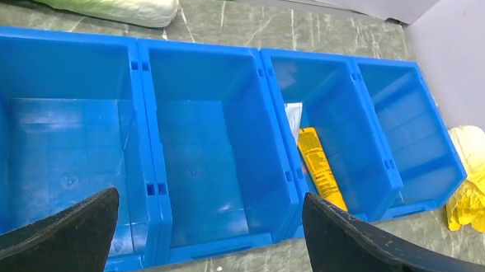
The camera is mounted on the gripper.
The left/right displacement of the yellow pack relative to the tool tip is 141mm to the right.
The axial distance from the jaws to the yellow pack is 260mm.
